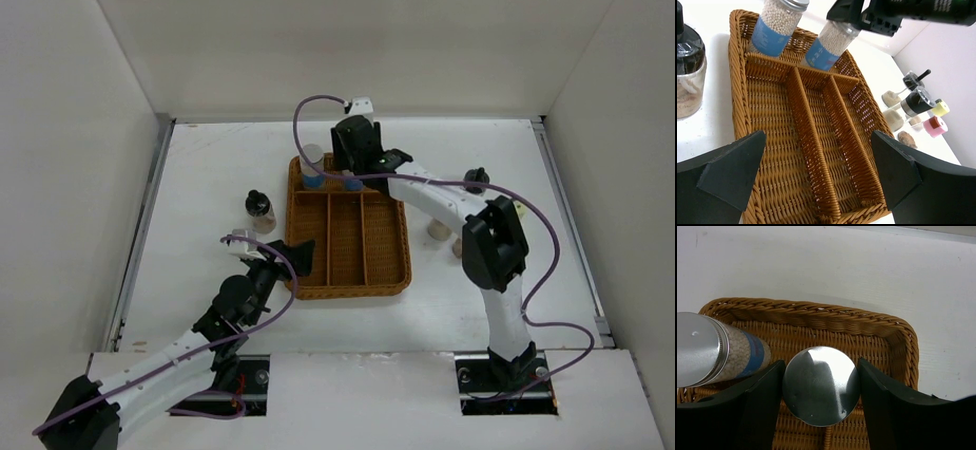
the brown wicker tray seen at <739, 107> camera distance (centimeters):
22.3
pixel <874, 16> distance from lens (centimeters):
25.1
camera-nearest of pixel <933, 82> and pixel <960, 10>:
pixel <960, 10>
